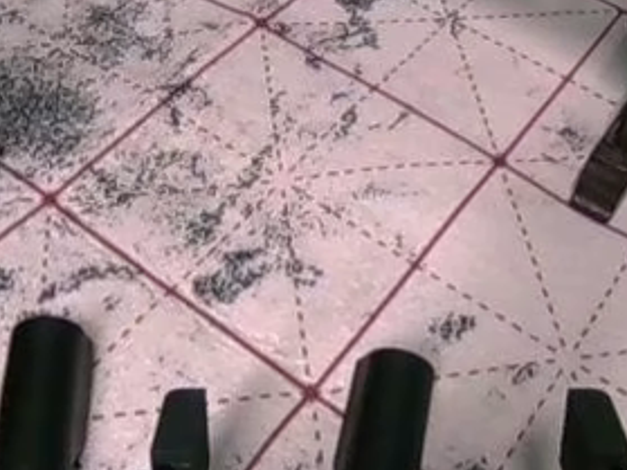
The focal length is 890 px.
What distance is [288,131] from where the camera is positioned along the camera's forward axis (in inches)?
11.27

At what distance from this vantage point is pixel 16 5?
318 mm

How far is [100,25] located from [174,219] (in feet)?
0.30

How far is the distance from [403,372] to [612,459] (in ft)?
0.25

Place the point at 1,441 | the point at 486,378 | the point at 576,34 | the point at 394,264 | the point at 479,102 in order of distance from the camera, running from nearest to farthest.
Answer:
the point at 1,441 < the point at 486,378 < the point at 394,264 < the point at 479,102 < the point at 576,34

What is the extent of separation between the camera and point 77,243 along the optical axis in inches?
10.20

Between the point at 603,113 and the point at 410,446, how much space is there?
0.15m

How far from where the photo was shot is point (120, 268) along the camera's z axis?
0.26m

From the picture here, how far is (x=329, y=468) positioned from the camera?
0.22 metres

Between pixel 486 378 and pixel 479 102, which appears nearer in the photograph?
pixel 486 378

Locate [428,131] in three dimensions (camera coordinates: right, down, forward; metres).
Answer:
(0.038, -0.034, 0.288)

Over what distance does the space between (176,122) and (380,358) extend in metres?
0.11

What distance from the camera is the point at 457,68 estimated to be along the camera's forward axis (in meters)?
0.31

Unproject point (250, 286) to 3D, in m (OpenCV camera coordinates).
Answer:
(-0.017, 0.014, 0.253)

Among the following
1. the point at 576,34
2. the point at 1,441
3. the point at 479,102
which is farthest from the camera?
the point at 576,34

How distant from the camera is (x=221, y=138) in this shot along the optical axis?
0.28 m

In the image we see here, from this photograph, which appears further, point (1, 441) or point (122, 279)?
point (122, 279)

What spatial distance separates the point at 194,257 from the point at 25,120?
7.8 centimetres

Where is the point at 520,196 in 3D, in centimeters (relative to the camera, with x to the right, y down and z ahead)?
(6.4, -1.2, 27.4)

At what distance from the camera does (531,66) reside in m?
0.31

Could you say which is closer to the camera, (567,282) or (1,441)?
(1,441)

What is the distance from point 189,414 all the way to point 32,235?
0.12 metres

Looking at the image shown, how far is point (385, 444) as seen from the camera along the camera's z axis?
20.9 centimetres
